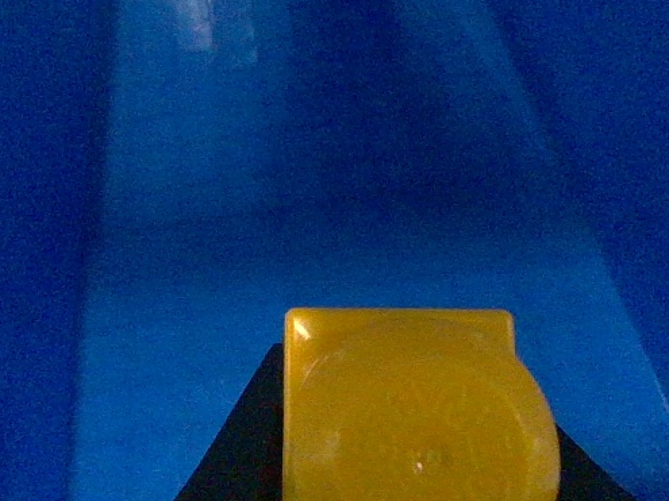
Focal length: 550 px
Input: If you measured straight from the spot at pixel (316, 273) to the spot at pixel (652, 315) with a ruler, what would you get?
1: 792 mm 2: 383 mm 3: 185 mm 4: 90 mm
Output: 3
Input: So which is further, the spot at pixel (292, 457) or the spot at pixel (316, 273)?
1: the spot at pixel (316, 273) 2: the spot at pixel (292, 457)
Output: 1
Input: I want to know how far the spot at pixel (508, 133) is from the spot at pixel (292, 457).
1: 640 mm 2: 341 mm
Output: 2
Input: From where this photo was taken, how far away is the spot at pixel (591, 396)?
1: 281 mm 2: 91 mm 3: 160 mm
Output: 1
Input: What's the range from the camera to the spot at pixel (508, 133)?
1: 367 mm 2: 206 mm
Output: 1
Input: Along the viewing direction, how far away is the spot at pixel (652, 315)?
1: 298 mm 2: 185 mm
Output: 1
Input: What's the depth of the spot at pixel (160, 299) in this frame?
1: 317 mm 2: 197 mm
Output: 1
